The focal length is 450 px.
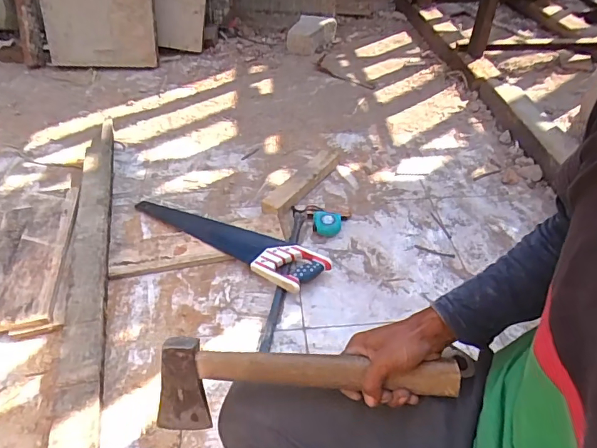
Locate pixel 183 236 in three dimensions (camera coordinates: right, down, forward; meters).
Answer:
(-0.281, 0.031, 1.092)

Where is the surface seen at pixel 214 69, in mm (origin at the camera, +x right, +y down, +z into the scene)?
(-345, -635, 1839)

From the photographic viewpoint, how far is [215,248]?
1.064 meters

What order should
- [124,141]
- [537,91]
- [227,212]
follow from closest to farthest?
[227,212] < [124,141] < [537,91]

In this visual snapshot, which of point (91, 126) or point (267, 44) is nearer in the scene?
point (91, 126)

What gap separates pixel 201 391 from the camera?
517 mm

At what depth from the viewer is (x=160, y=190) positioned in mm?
1264

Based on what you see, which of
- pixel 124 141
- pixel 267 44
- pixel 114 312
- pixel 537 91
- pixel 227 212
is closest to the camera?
pixel 114 312

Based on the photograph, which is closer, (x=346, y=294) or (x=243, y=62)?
(x=346, y=294)

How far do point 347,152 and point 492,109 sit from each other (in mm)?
592

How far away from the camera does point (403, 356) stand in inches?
19.09

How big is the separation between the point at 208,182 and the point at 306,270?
0.467 metres

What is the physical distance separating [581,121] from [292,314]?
1303 millimetres

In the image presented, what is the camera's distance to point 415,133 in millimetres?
1503

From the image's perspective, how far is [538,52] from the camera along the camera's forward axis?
2.033 meters

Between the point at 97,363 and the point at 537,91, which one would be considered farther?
the point at 537,91

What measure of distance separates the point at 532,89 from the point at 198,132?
4.369 feet

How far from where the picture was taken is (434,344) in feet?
1.625

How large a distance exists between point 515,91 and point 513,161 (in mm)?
419

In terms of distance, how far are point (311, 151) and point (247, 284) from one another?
558 mm

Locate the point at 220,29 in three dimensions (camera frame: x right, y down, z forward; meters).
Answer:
(-0.352, -0.875, 2.012)

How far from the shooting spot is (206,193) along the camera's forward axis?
4.133 ft

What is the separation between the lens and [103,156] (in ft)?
4.235
